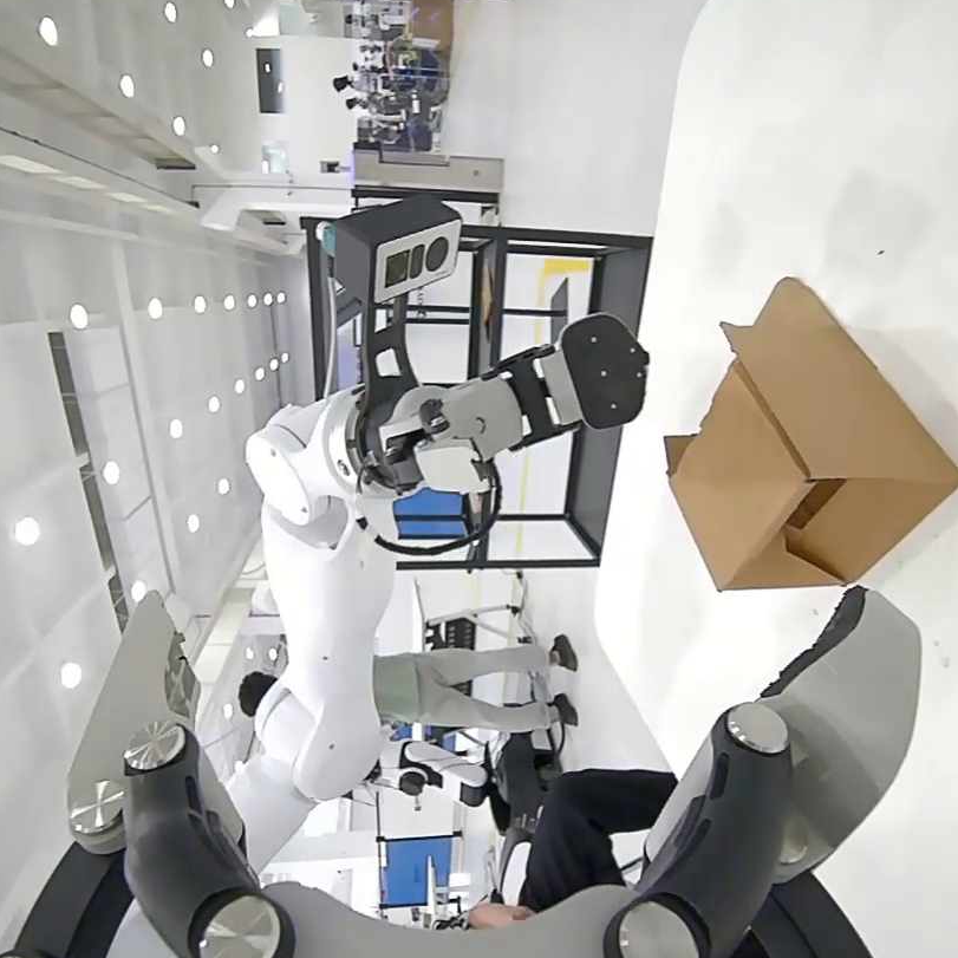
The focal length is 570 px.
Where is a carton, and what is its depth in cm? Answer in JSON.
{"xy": [812, 454], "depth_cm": 22.4}
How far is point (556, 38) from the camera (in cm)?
234.5
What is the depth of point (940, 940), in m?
0.23
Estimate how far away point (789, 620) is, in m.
0.35
